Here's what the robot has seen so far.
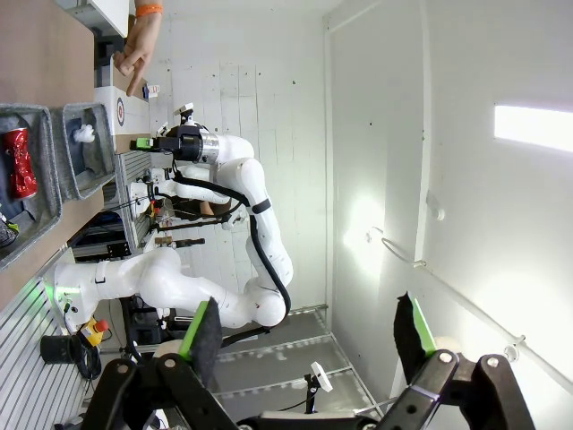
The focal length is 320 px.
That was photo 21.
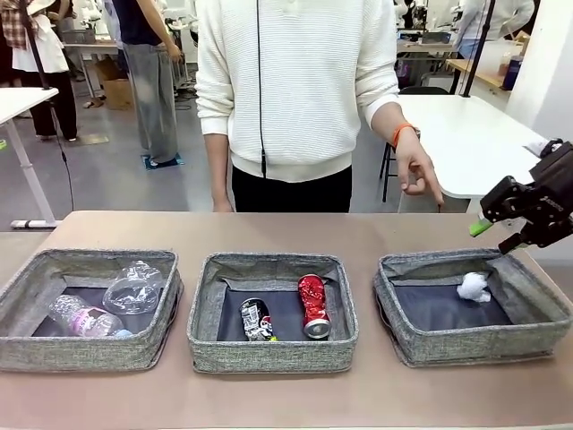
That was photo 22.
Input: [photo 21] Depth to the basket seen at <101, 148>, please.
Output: ~0.81 meters.
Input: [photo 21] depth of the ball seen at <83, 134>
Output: ~0.72 meters.
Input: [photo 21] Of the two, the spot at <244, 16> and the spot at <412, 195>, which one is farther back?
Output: The spot at <244, 16>.
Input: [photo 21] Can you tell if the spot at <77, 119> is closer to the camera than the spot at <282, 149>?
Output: Yes.
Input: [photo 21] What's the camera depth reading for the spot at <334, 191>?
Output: ~3.96 meters.
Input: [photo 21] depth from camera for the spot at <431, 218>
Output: ~2.36 meters.
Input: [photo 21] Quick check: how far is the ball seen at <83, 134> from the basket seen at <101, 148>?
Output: ~0.09 meters.
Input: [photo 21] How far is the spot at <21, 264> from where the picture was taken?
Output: ~0.44 meters.
